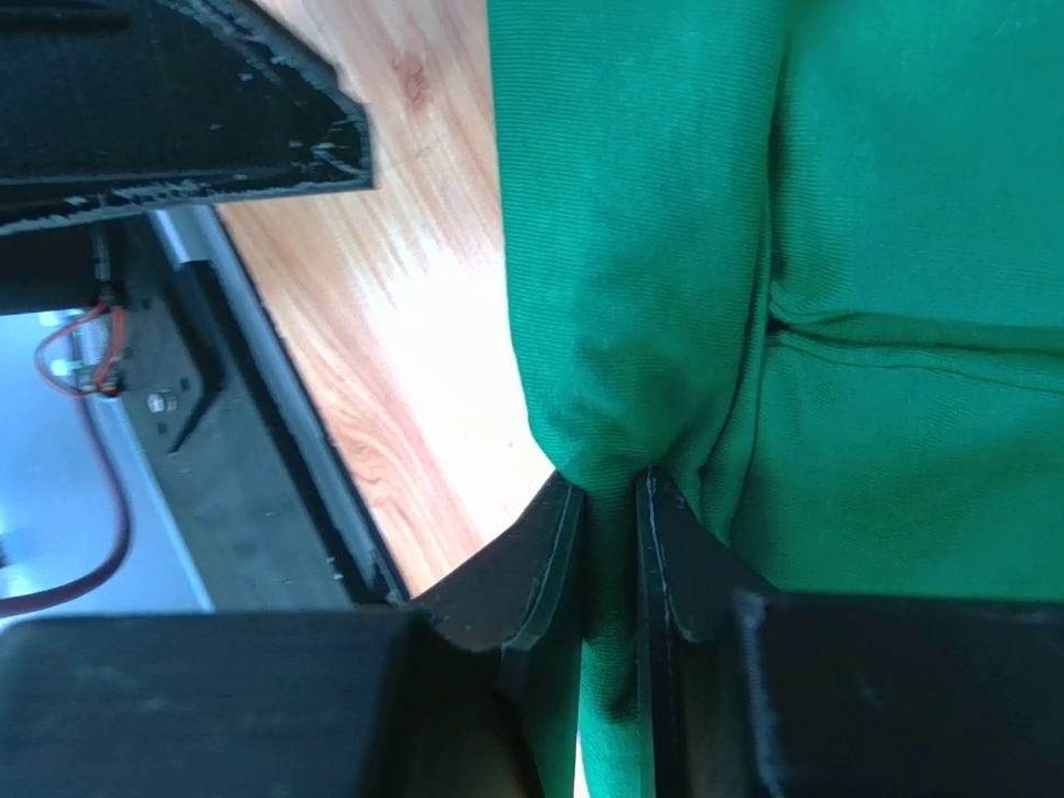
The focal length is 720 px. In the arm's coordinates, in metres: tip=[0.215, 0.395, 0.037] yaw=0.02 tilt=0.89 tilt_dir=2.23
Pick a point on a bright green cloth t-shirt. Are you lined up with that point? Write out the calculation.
Bright green cloth t-shirt: pixel (914, 231)
Spot straight below the gripper: (639, 463)
Offset right in the image ≈ 0.054 m
Offset up in the image ≈ 0.050 m
Image right, in the arm's axes = (cos(yaw), sin(yaw)) = (cos(0.02), sin(0.02)) = (1.000, 0.020)
Image up, in the arm's axes = (-sin(yaw), cos(yaw)) = (-0.020, 1.000)
Move = offset right × image right + offset up × image up = 0.054 × (1.000, 0.020) + 0.050 × (-0.020, 1.000) = (0.053, 0.051) m
Target = tip + move = (0.215, 0.395) + (0.053, 0.051) = (0.268, 0.446) m
Distance to move = √(0.053² + 0.051²) = 0.074 m
Lined up (within 0.02 m)? 0.074 ≥ 0.02, so no
